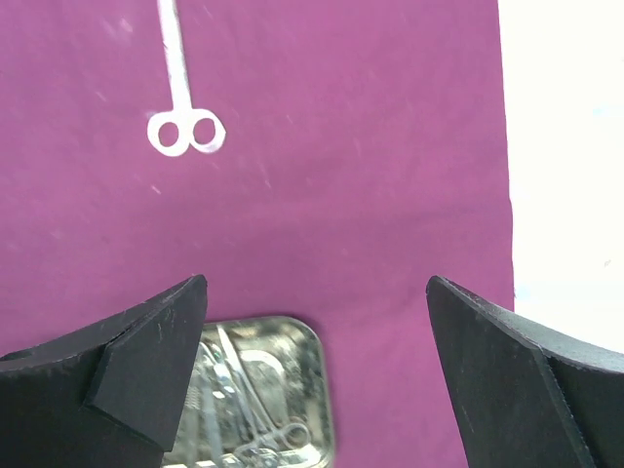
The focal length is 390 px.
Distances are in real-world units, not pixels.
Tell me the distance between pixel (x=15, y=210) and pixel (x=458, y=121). 345 millimeters
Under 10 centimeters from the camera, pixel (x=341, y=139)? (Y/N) N
